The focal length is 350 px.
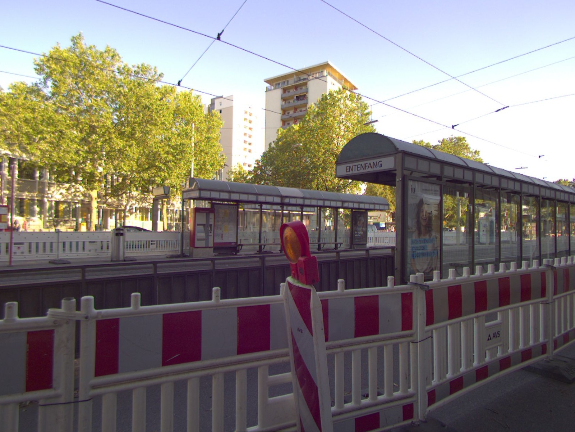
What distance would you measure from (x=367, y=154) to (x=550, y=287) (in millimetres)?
3868

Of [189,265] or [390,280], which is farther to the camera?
[189,265]

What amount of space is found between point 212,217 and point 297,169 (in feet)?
116

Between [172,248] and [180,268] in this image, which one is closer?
[180,268]

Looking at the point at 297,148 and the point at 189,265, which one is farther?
the point at 297,148

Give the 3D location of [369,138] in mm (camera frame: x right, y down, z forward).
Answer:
(1598, -1455, 6986)

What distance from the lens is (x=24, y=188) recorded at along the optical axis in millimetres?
34222

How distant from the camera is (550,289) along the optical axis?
12.8 ft

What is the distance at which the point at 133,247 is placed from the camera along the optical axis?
1338 centimetres

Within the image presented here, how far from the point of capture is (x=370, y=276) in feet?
19.8

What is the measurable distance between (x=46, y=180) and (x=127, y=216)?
10974mm

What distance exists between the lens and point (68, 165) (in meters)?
32.5

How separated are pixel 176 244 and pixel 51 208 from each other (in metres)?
30.6

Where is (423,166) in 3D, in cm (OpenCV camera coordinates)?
(265, -92, 705)

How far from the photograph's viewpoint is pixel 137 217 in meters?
49.6

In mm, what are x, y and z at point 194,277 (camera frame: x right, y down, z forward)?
(-2542, 1599, 9550)

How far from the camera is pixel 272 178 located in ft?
179

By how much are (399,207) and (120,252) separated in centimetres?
1083

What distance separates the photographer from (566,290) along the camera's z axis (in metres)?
4.25

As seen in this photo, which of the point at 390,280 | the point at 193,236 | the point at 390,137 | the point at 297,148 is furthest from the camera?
the point at 297,148

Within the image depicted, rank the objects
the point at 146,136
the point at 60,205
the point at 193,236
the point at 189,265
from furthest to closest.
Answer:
1. the point at 60,205
2. the point at 146,136
3. the point at 193,236
4. the point at 189,265

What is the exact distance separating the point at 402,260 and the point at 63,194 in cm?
4124

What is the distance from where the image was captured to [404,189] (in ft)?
21.6
